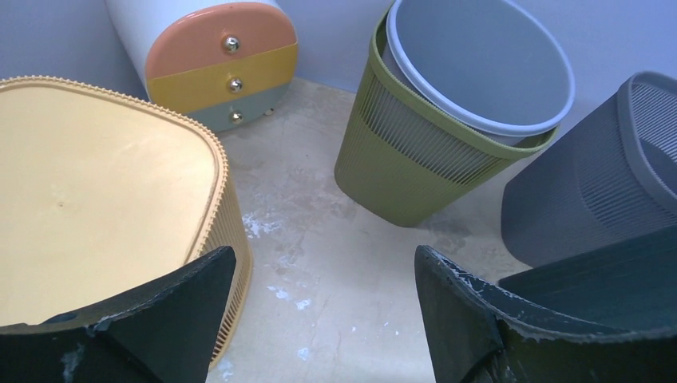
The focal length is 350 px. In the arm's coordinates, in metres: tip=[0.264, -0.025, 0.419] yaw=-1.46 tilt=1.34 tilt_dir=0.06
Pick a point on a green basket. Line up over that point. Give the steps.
Green basket: at (414, 159)
Spot straight below the gripper: (268, 340)
Offset right in the picture ~ 0.154 m
Offset up in the picture ~ 0.206 m
Picture right, in the arm's axes = (cos(yaw), sin(yaw)) = (cos(-1.46), sin(-1.46)) = (0.111, -0.994)
Picture up, in the arm's axes = (-sin(yaw), cos(yaw)) = (0.994, 0.111)
Move = offset right * picture right + offset up * picture up = 0.154 * (0.111, -0.994) + 0.206 * (0.994, 0.111) = (0.222, -0.130) m
Target = tip + move = (0.264, -0.025) + (0.222, -0.130) = (0.486, -0.155) m
Length of the move = sqrt(0.222**2 + (-0.130)**2) = 0.257 m
Already lined up (within 0.02 m)? 0.257 >= 0.02, so no
